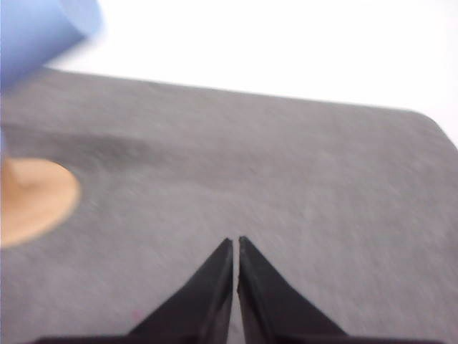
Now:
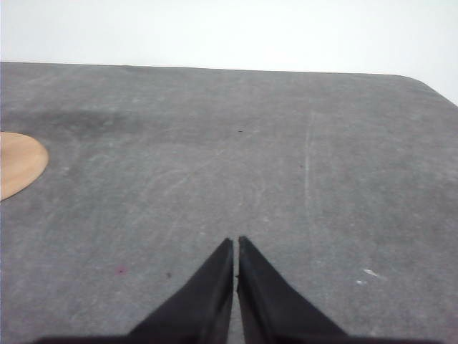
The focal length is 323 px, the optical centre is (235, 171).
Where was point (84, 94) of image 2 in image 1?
[112, 115]
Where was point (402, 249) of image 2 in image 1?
[381, 317]
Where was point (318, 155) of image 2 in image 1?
[321, 204]
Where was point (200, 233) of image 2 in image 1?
hidden
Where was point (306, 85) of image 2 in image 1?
[321, 118]
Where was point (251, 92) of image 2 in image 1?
[267, 123]
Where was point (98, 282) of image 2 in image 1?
[117, 325]
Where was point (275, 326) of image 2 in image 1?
on the gripper
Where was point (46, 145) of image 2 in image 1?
[77, 174]
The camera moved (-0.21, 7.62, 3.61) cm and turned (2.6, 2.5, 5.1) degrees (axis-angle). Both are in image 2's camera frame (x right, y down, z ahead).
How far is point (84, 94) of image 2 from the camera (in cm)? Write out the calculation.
Match in image 1: (112, 115)
Lens distortion: small
With the camera's turn undone = (112, 115) rotated by (-2.6, -2.5, -5.1) degrees = (92, 141)
Disparity in y = 141 − 94 = 47 px
Pixels from centre = 141 − 171 = -30 px
Depth = (focal length × move down − pixels from centre × move ahead) / disparity = (323 × 7.62 − (-30) × 3.61) / 47 = (2461.26 − (-108.3)) / 47 = 2569.56 / 47 = 54.7 cm
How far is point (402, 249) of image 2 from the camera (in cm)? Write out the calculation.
Match in image 1: (381, 317)
Lens distortion: small
With the camera's turn undone = (381, 317) rotated by (-2.6, -2.5, -5.1) degrees = (380, 319)
Disparity in y = 319 − 249 = 70 px
Pixels from centre = 319 − 171 = 148 px
Depth = (focal length × move down − pixels from centre × move ahead) / disparity = (323 × 7.62 − 148 × 3.61) / 70 = (2461.26 − 534.28) / 70 = 1926.98 / 70 = 27.5 cm
